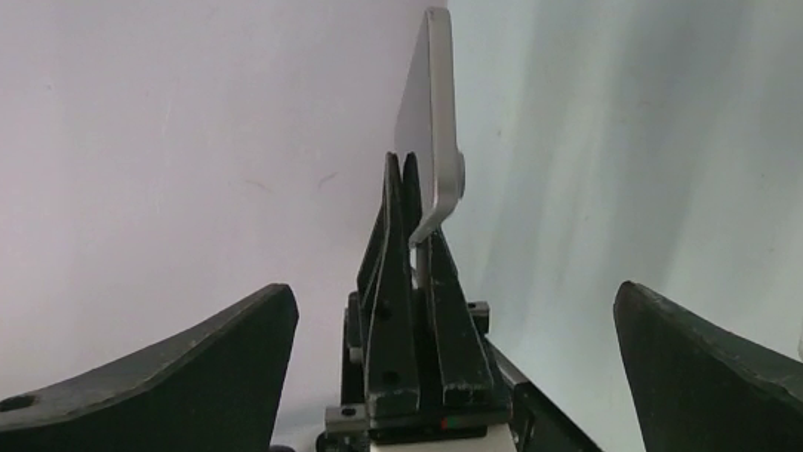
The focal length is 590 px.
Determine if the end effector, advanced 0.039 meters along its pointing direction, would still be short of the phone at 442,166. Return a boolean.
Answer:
true
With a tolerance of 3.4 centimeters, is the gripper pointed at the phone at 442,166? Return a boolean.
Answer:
true
